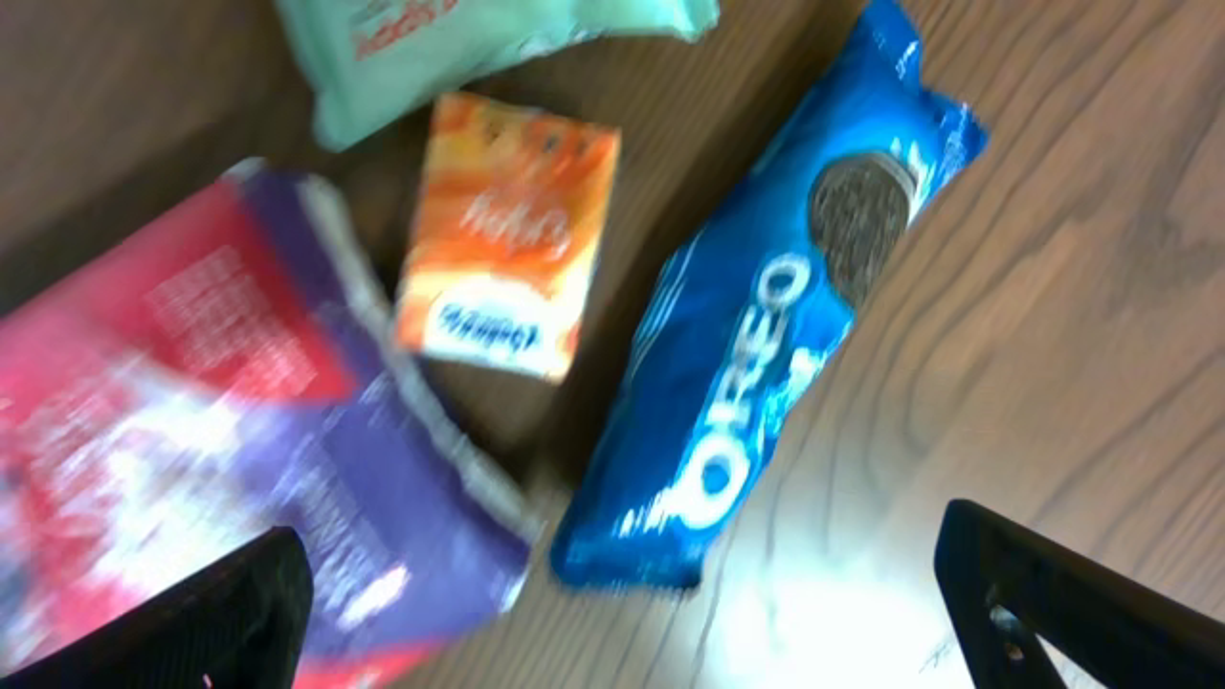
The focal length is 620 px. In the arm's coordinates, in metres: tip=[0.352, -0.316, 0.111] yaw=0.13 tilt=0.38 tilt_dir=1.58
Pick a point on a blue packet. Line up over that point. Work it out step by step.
Blue packet: pixel (747, 322)
Going straight down, the gripper lands at: (593, 442)
Error right in the image ≈ 0.042 m
Error up in the image ≈ 0.037 m
Image right, in the arm's axes = (cos(yaw), sin(yaw)) = (cos(0.13), sin(0.13)) = (0.992, 0.130)
Image up, in the arm's axes = (-sin(yaw), cos(yaw)) = (-0.130, 0.992)
Move = error right × image right + error up × image up = 0.042 × (0.992, 0.130) + 0.037 × (-0.130, 0.992) = (0.037, 0.042) m
Goal = tip + move = (0.352, -0.316) + (0.037, 0.042) = (0.389, -0.274) m
Distance to move = √(0.037² + 0.042²) = 0.056 m
Lined up to begin with (within 0.02 m)? 0.056 ≥ 0.02, so no
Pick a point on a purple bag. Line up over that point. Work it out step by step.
Purple bag: pixel (219, 412)
Going straight down, the gripper lands at: (593, 442)
Error right in the image ≈ -0.090 m
Error up in the image ≈ 0.016 m
Image right, in the arm's axes = (cos(yaw), sin(yaw)) = (cos(0.13), sin(0.13)) = (0.992, 0.130)
Image up, in the arm's axes = (-sin(yaw), cos(yaw)) = (-0.130, 0.992)
Move = error right × image right + error up × image up = -0.090 × (0.992, 0.130) + 0.016 × (-0.130, 0.992) = (-0.091, 0.004) m
Goal = tip + move = (0.352, -0.316) + (-0.091, 0.004) = (0.261, -0.312) m
Distance to move = √((-0.091)² + 0.004²) = 0.091 m
Lined up to begin with (within 0.02 m)? 0.091 ≥ 0.02, so no
